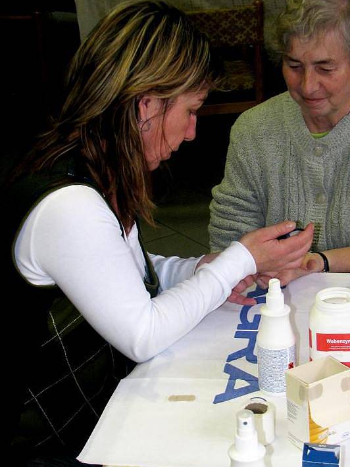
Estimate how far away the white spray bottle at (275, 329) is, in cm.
102.3
